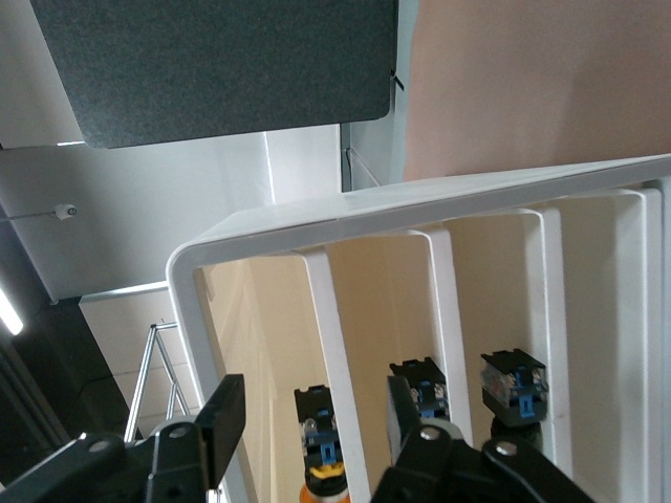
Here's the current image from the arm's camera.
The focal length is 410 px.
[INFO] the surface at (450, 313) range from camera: 223 mm
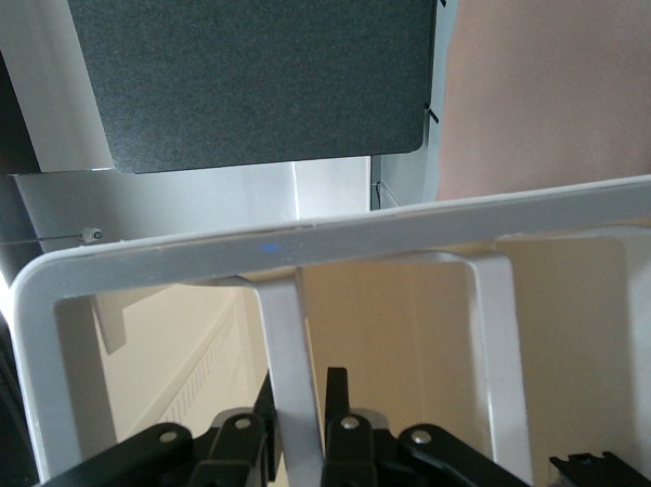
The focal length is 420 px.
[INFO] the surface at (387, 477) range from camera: 107 mm
